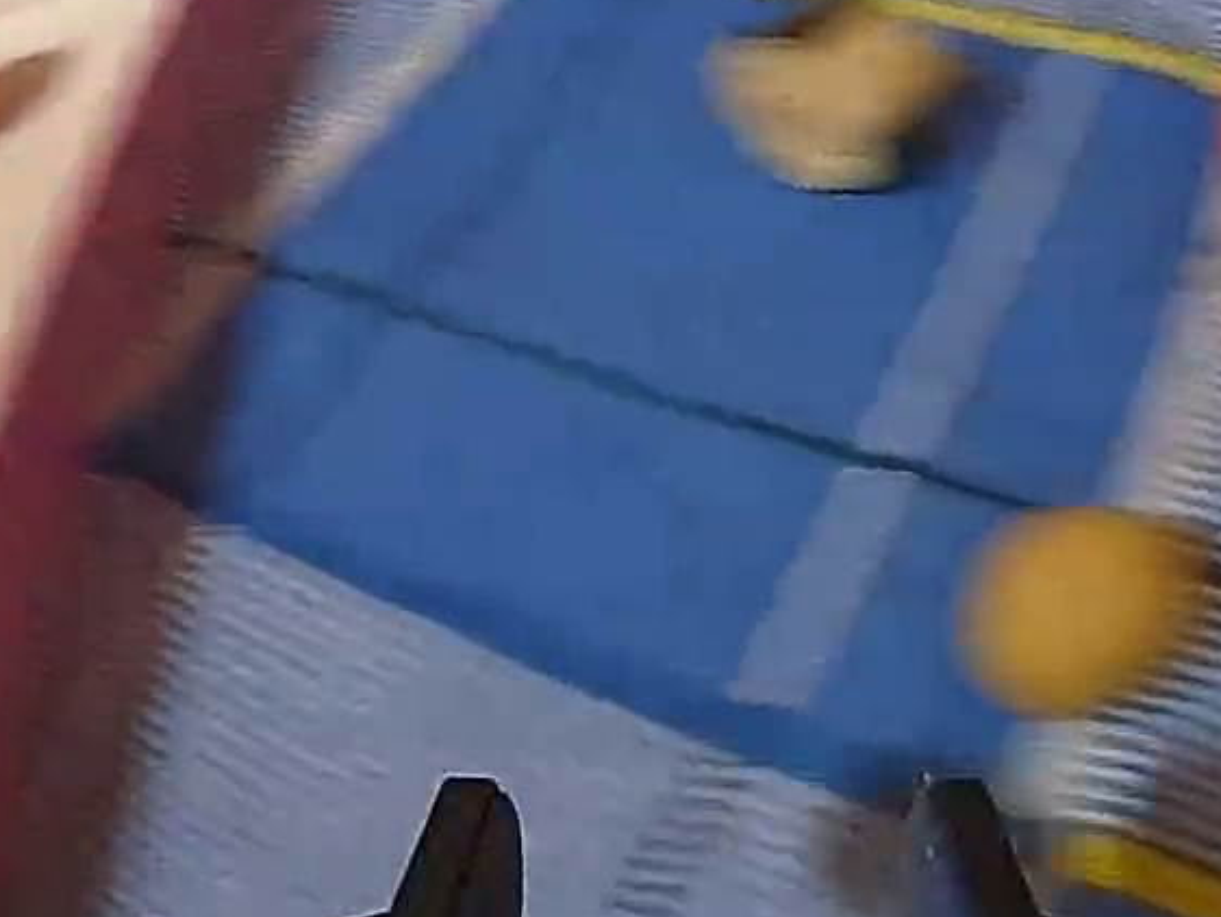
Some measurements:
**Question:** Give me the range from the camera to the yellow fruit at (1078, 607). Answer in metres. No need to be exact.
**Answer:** 0.16 metres

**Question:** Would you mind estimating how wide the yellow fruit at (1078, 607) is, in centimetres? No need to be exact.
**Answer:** 3 centimetres

